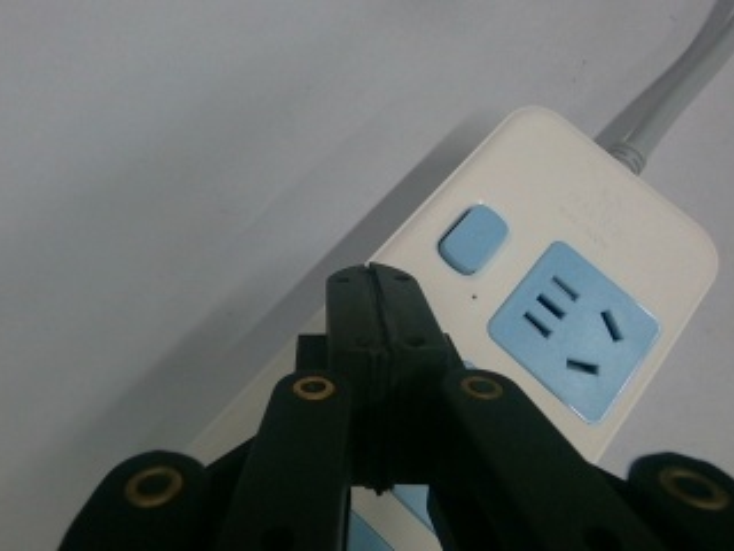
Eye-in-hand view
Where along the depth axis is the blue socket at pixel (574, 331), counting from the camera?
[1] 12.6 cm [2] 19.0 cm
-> [1] 12.6 cm
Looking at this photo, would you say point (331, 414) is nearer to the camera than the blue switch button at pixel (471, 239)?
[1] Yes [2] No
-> [1] Yes
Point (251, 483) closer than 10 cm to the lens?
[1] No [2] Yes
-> [2] Yes
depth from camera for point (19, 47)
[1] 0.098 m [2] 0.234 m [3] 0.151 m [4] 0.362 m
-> [3] 0.151 m
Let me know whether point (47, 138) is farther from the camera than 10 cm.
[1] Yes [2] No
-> [1] Yes
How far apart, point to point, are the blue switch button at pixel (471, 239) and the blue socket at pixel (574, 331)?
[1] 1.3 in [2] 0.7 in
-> [1] 1.3 in
